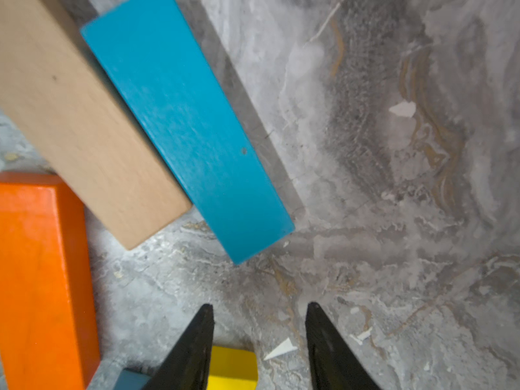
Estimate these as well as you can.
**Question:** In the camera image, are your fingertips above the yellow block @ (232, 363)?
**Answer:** yep

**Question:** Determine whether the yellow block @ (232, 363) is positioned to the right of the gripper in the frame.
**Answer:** nope

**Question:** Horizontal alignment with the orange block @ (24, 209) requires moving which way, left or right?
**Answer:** left

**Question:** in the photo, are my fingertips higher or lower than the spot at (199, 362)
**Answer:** higher

